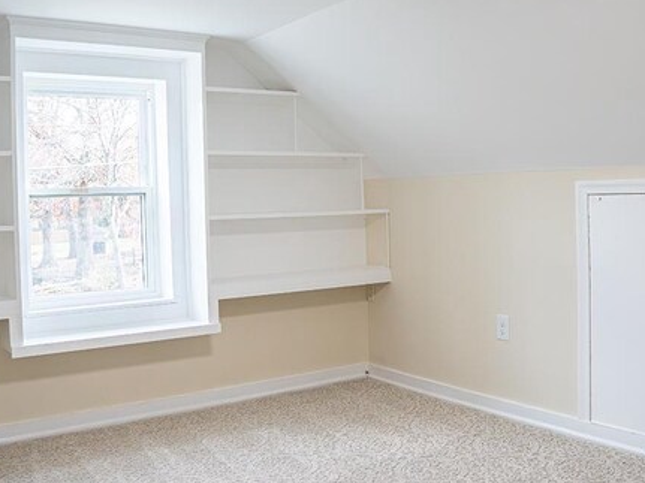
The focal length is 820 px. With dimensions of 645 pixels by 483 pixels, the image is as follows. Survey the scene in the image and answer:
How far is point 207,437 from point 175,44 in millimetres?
1912

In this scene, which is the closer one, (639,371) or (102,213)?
(639,371)

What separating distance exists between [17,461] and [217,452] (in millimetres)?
850

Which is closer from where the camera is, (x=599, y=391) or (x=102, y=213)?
(x=599, y=391)

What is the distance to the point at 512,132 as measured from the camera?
3.61 m

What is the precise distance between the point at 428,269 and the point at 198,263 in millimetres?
1251

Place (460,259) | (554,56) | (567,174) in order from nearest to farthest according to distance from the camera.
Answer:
(554,56) → (567,174) → (460,259)

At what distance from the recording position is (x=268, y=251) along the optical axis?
15.2 ft

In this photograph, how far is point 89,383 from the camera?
412 centimetres

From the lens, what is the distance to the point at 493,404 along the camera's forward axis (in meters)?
4.09

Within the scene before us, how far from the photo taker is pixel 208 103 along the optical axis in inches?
174

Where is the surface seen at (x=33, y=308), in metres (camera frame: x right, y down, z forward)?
(-1.40, 0.33, 4.05)

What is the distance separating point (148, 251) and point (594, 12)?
2615 millimetres

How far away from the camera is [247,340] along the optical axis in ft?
15.0

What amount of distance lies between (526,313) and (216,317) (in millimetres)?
1547

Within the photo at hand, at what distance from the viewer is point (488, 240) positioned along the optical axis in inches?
160

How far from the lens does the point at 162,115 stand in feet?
14.2

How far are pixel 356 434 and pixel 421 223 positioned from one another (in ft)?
4.25

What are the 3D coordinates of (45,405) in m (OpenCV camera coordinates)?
(-1.32, 0.79, 4.00)

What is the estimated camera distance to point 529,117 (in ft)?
11.3

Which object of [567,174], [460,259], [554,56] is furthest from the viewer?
[460,259]

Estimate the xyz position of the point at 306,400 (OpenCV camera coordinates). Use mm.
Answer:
(-87, 856, 4445)

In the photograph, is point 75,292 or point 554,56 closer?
point 554,56
